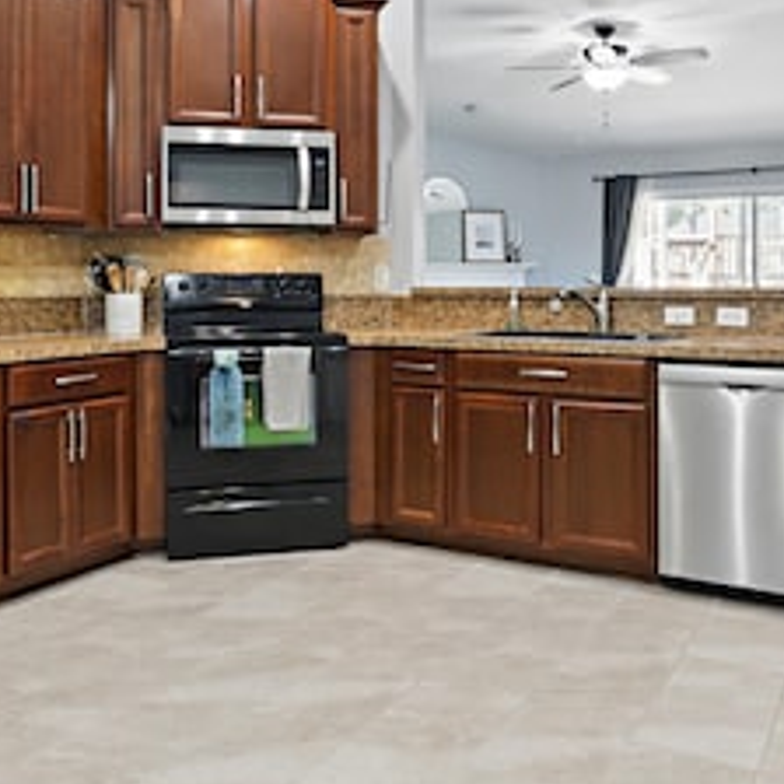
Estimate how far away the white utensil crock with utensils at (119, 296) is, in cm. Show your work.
Opposite edges: (109, 253), (131, 339)
True span ~ 37.5 cm
Span in the image = sqrt((131 - 109)**2 + (339 - 253)**2) = 89 px
Focal length ~ 1040 px
Depth = focal length * true span / span in the image = 1040 * 37.5 / 89 = 438.2 cm
